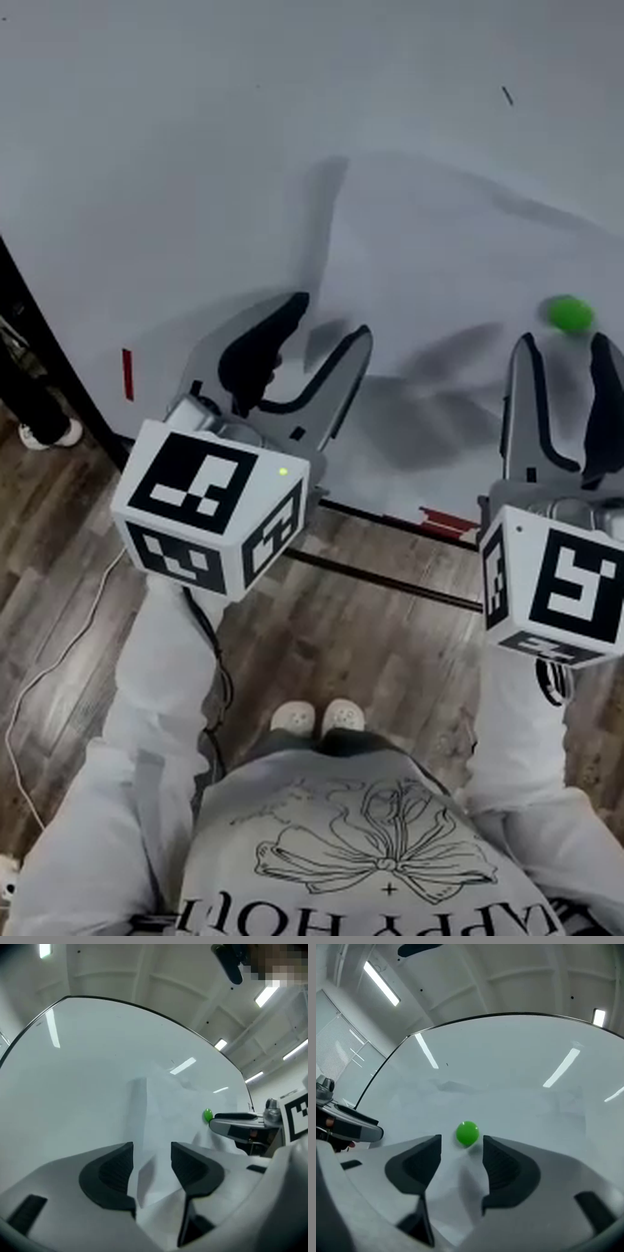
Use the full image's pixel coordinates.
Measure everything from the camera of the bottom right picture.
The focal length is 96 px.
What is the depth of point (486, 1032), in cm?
23.7
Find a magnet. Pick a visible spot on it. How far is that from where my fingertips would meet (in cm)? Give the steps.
Where the fingertips would meet: pixel (454, 1133), depth ≈ 10.7 cm
Magnet: pixel (467, 1133), depth ≈ 11.0 cm
Ahead = object depth - fingertip depth = 11.0 - 10.7 = 0.3 cm
Right of the fingertips ≈ 1.6 cm
Down from the fingertips ≈ 0.2 cm
Straight-line distance = √(ahead² + right² + down²) = √(0.3² + 1.6² + 0.2²) = 1.6 cm
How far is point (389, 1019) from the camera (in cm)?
227.1
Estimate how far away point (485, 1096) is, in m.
0.137
